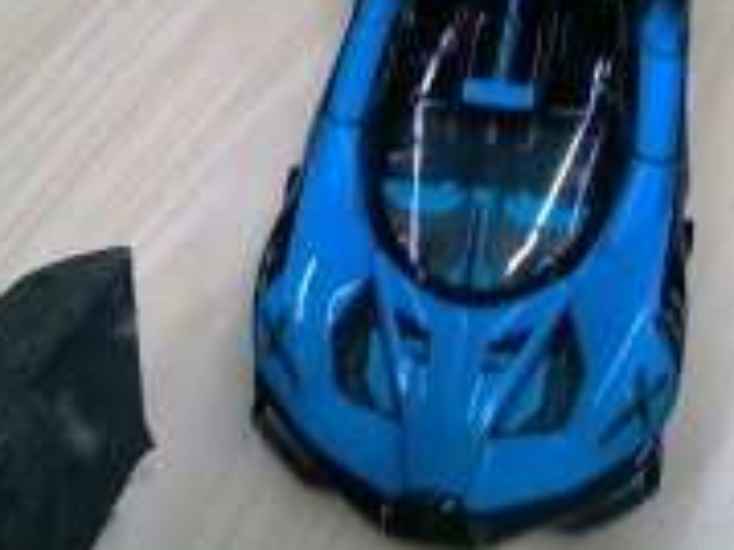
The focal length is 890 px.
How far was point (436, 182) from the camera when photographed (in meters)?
0.146

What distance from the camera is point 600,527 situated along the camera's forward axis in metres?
0.143

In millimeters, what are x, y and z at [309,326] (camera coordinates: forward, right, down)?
(142, -9, 8)

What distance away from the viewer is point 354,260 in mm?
144

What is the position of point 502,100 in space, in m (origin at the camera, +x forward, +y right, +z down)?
(0.146, 0.022, -0.029)

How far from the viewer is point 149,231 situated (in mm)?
177

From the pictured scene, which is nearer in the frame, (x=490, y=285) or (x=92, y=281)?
(x=92, y=281)

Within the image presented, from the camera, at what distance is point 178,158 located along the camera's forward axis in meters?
0.185

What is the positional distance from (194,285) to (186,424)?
2.7cm

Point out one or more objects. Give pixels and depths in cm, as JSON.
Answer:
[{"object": "car", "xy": [498, 162], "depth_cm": 14.6}]

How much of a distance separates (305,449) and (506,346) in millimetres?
35

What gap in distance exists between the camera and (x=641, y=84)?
5.97 inches

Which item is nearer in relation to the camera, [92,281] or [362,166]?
[92,281]

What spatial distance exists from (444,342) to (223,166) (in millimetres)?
69

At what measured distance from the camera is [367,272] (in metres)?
0.143

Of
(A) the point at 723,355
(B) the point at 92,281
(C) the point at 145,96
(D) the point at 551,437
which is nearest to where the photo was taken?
(B) the point at 92,281

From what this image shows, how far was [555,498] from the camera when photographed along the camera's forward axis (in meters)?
0.133

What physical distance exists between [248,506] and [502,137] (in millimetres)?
75
